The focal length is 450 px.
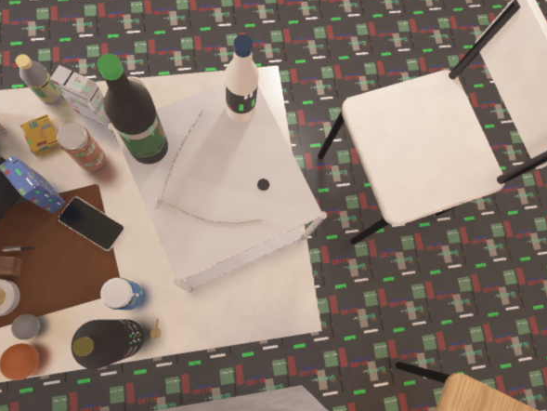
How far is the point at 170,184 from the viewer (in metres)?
0.885

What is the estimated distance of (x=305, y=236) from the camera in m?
1.096

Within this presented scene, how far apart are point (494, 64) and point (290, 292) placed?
2.895 feet

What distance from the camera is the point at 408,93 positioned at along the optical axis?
148.0 centimetres

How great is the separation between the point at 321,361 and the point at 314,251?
1.364 ft

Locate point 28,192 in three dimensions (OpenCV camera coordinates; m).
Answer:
(-0.518, -0.028, 0.954)

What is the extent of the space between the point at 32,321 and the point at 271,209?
601mm

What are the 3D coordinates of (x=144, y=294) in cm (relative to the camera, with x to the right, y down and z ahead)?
(-31.0, 21.3, 108.3)

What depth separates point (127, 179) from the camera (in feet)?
3.762

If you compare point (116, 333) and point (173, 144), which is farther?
point (173, 144)

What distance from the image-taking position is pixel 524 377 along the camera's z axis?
1747mm

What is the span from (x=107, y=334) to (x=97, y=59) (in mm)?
1456

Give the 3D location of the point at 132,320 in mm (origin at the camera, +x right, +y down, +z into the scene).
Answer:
(-333, 271, 1062)

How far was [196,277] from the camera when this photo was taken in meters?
1.090

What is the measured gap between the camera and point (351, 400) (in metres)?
1.671

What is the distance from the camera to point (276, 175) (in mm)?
909

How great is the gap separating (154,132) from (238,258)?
43.2cm

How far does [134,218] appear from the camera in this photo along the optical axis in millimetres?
1125

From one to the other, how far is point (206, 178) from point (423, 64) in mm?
1522
